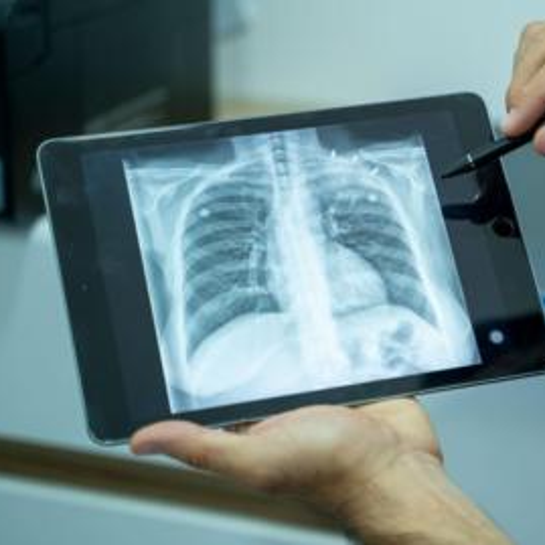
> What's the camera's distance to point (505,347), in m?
0.949 metres.
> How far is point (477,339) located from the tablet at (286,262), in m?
0.090 metres.
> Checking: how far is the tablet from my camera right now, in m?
0.958 metres.
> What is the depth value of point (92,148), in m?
0.953 metres.
